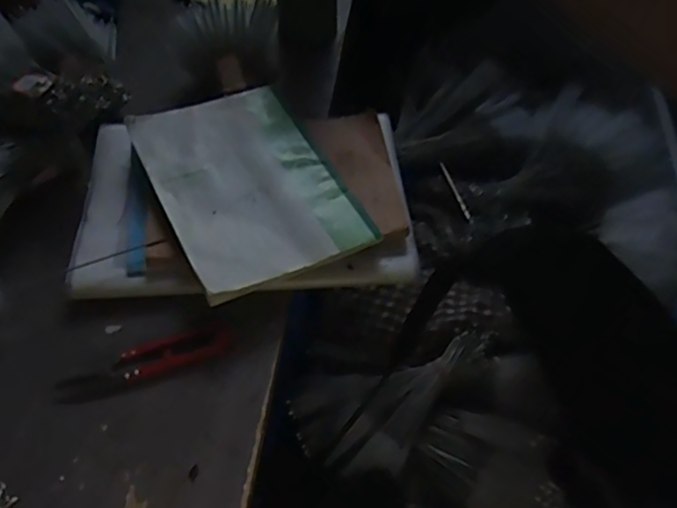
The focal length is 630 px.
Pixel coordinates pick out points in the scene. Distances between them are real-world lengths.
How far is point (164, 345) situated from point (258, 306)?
0.071 meters

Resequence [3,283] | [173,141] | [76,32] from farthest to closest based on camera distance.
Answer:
[76,32] > [173,141] > [3,283]

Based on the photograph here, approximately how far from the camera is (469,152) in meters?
0.720

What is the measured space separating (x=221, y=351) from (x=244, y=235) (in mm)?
87

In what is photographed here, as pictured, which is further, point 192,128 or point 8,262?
point 192,128

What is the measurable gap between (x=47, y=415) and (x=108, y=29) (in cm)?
39.6

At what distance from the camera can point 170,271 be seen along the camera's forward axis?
18.02 inches

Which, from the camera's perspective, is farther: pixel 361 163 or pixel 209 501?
pixel 361 163

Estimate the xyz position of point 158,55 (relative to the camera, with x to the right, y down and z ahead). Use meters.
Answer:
(-0.178, -0.196, 0.626)

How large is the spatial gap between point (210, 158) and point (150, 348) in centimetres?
16.4

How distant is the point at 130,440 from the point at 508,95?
0.575m

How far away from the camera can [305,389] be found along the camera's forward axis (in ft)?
1.853

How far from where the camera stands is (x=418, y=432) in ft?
1.763

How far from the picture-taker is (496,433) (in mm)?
497

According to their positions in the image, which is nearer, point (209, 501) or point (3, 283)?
point (209, 501)

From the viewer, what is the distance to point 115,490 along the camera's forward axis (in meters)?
0.380

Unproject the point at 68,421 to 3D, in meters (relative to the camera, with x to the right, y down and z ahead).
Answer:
(-0.174, 0.108, 0.408)

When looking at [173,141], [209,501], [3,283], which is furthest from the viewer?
[173,141]

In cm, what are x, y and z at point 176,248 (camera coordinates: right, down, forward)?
(-11.8, -0.4, 46.1)

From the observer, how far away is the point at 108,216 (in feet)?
1.643

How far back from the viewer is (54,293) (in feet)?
1.523

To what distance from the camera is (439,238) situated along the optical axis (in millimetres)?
676

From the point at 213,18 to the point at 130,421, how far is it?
14.42 inches
